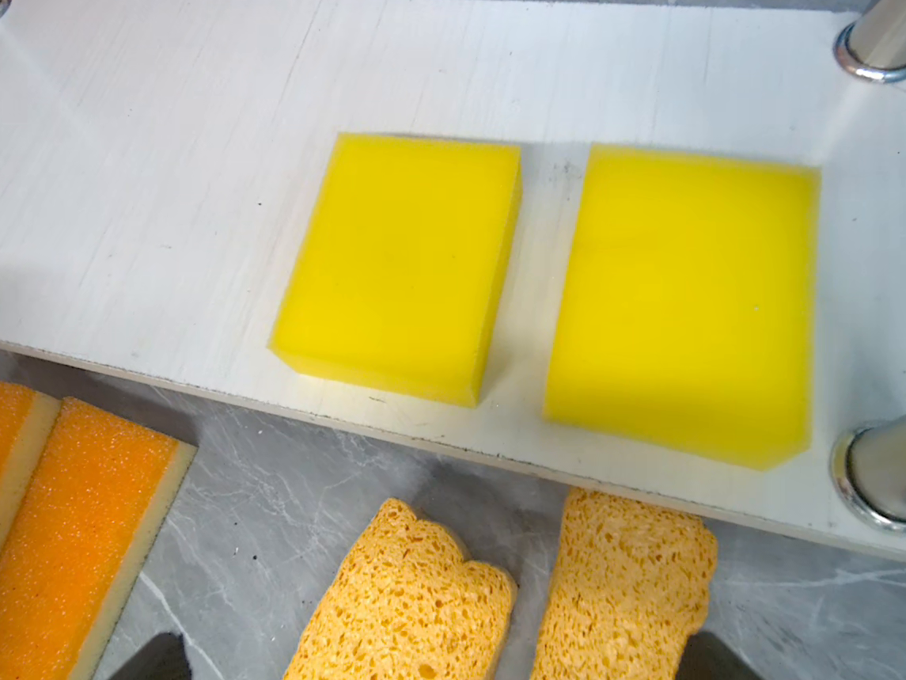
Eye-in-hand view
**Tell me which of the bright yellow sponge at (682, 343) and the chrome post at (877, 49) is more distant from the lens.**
the chrome post

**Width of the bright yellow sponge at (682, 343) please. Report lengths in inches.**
2.7 in

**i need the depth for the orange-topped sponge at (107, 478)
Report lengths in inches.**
9.8 in

